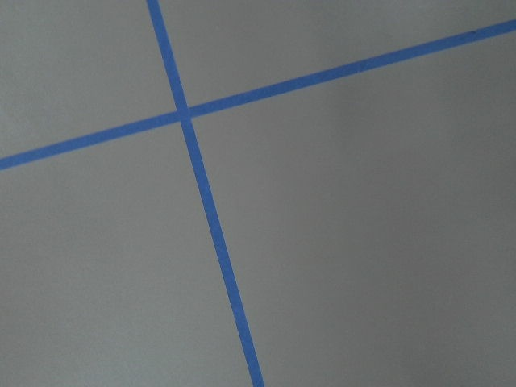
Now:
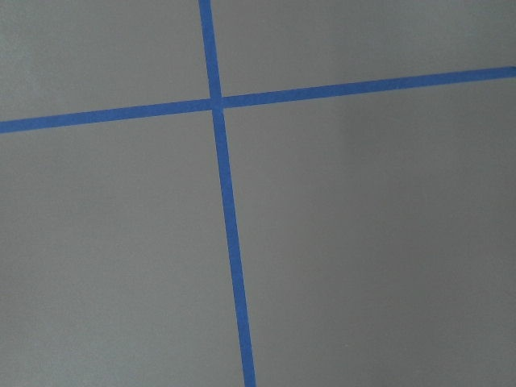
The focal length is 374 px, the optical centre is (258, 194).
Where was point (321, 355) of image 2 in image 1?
[322, 343]
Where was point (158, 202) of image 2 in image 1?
[142, 218]
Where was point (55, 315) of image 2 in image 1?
[61, 340]
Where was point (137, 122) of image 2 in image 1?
[110, 144]
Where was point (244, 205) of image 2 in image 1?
[225, 209]
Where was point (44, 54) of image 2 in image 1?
[14, 93]
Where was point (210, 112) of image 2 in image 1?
[178, 124]
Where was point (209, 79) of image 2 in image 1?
[173, 92]
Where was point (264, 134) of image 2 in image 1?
[234, 137]
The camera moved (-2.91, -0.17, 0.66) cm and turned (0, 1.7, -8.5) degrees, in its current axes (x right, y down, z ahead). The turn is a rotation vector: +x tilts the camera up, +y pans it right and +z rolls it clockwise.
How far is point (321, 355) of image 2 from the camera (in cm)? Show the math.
In image 1: (322, 343)
Lens distortion: small
With the camera's turn undone = (322, 343) rotated by (0, -1.7, 8.5) degrees = (288, 349)
Disparity in x = 288 - 321 = -33 px
Pixels from centre = 288 - 258 = 30 px
Depth = (focal length * move right - pixels from centre * move ahead) / disparity = (374 * (-2.91) - 30 * 0.66) / (-33) = (-1088.34 - 19.8) / (-33) = -1108.14 / (-33) = 33.6 cm
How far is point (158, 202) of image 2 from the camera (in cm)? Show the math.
In image 1: (142, 218)
Lens distortion: small
With the camera's turn undone = (142, 218) rotated by (0, -1.7, 8.5) degrees = (127, 200)
Disparity in x = 127 - 158 = -31 px
Pixels from centre = 127 - 258 = -131 px
Depth = (focal length * move right - pixels from centre * move ahead) / disparity = (374 * (-2.91) - (-131) * 0.66) / (-31) = (-1088.34 - (-86.46)) / (-31) = -1001.88 / (-31) = 32.3 cm
